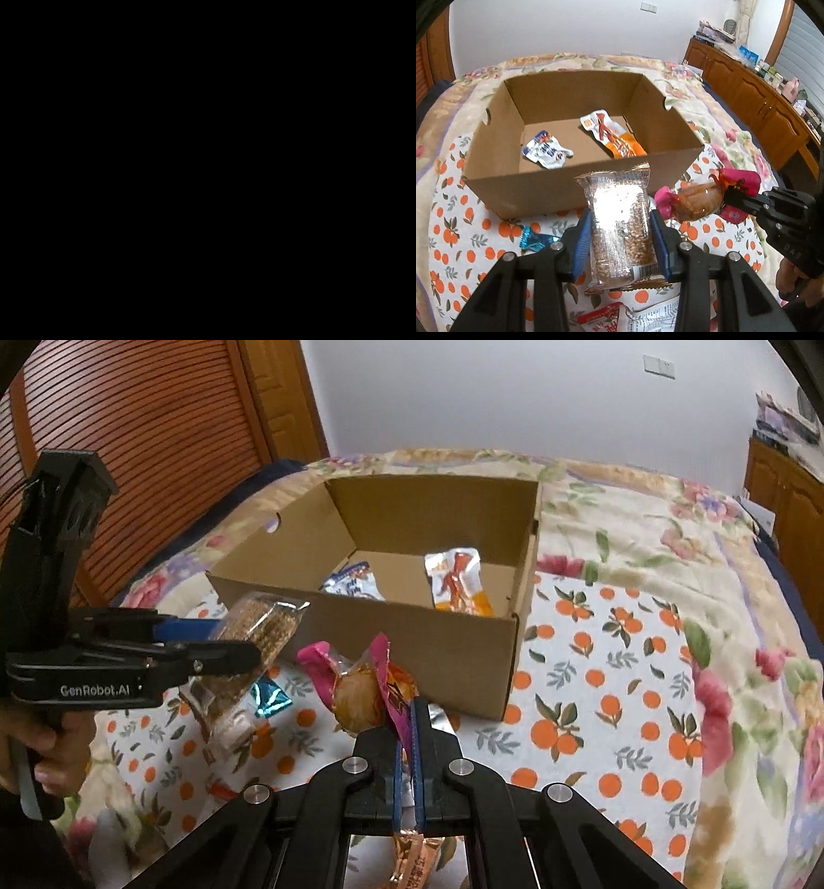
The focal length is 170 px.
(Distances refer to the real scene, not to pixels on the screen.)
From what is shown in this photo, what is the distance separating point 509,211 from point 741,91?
160.4cm

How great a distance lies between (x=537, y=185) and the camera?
0.529ft

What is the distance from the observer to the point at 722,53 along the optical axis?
3.553ft

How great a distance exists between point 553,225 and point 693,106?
2.135 feet

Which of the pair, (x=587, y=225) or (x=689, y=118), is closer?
(x=587, y=225)

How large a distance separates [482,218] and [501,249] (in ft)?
0.222

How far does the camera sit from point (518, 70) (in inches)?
23.06

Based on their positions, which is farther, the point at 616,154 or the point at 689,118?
the point at 689,118

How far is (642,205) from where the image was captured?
118mm

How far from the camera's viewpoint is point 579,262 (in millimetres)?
74

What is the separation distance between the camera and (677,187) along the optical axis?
1.050 feet

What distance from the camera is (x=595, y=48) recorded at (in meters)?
1.341

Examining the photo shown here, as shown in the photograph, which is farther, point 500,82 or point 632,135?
point 500,82

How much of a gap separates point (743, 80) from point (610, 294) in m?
1.585

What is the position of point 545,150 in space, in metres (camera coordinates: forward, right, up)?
(0.290, -0.141, 0.029)

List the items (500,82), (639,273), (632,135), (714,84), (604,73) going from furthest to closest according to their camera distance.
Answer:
(714,84), (500,82), (632,135), (604,73), (639,273)

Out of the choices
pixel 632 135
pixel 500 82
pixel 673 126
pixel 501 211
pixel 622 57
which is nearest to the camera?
pixel 501 211

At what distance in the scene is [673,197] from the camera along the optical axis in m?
0.153

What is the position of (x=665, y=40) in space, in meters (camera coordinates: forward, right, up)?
(1.391, 0.484, 1.375)

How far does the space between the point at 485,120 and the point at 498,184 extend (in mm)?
389

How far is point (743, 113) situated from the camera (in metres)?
1.059

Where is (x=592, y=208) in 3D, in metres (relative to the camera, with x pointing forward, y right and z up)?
(0.112, -0.019, -0.029)

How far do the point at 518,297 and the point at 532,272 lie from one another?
1.6 centimetres
